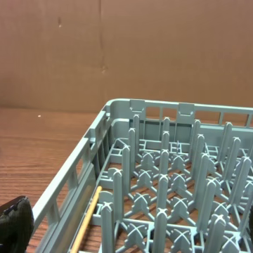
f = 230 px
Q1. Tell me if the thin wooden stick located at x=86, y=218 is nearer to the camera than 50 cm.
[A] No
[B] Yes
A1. B

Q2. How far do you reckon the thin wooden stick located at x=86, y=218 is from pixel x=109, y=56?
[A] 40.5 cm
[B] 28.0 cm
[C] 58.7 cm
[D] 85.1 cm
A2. A

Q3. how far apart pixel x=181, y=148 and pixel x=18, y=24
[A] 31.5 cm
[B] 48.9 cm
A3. B

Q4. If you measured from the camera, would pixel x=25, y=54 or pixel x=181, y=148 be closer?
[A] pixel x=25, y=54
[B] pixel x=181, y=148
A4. B

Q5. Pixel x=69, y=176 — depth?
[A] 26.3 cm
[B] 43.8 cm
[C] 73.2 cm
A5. A

